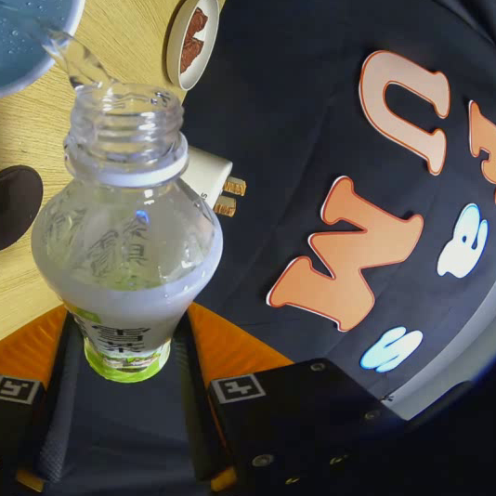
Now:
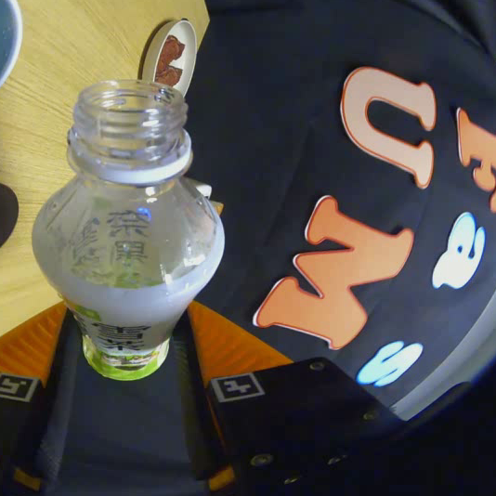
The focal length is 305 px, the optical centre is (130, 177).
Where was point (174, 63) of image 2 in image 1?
[197, 35]
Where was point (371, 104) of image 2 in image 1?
[388, 87]
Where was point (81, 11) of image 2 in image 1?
out of view
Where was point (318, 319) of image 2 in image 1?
[328, 300]
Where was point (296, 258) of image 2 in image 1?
[311, 238]
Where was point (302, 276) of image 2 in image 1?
[316, 256]
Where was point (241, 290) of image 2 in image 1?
[256, 265]
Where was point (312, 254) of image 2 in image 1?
[327, 235]
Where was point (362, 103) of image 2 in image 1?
[380, 86]
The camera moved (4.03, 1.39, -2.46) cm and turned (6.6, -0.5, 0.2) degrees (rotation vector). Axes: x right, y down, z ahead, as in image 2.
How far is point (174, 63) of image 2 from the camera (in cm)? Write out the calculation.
Match in image 1: (197, 35)
Lens distortion: too large to triangulate
Depth ≈ 53.6 cm
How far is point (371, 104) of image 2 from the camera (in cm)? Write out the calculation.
Match in image 1: (388, 87)
Lens distortion: too large to triangulate
Depth ≈ 55.7 cm
